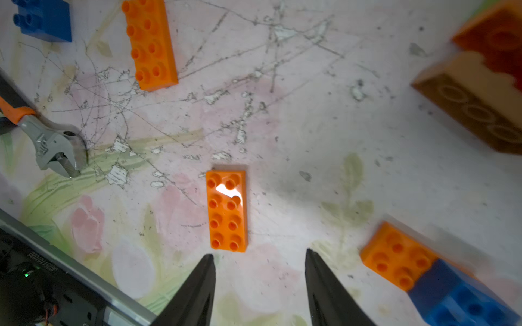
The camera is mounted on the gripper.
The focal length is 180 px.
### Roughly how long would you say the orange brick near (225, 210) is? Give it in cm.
About 6.5 cm.

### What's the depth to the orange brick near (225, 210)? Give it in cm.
15.0 cm from the camera.

